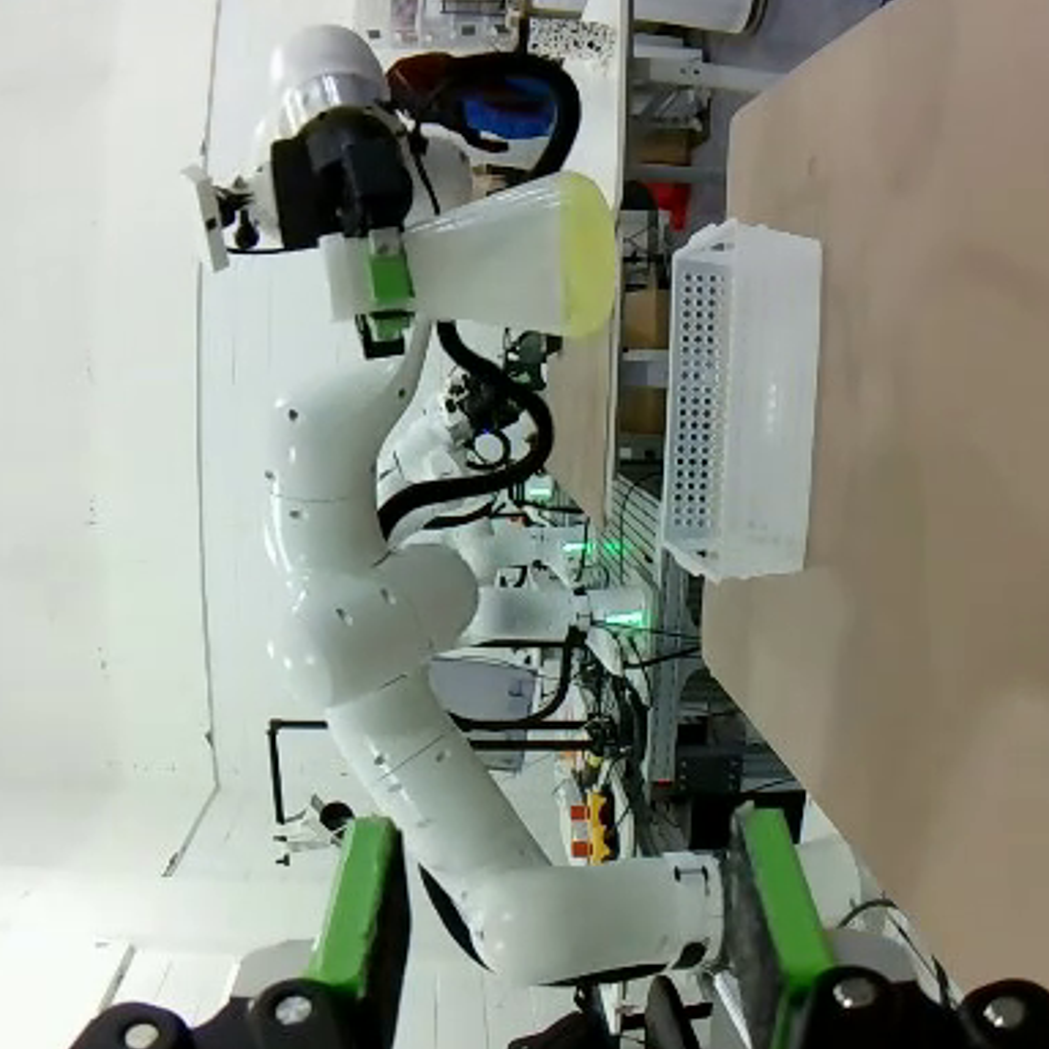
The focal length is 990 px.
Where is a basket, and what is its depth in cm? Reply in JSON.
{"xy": [725, 465], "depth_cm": 92.3}
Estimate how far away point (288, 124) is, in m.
0.61
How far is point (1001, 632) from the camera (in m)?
0.48
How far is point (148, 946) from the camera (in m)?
3.05
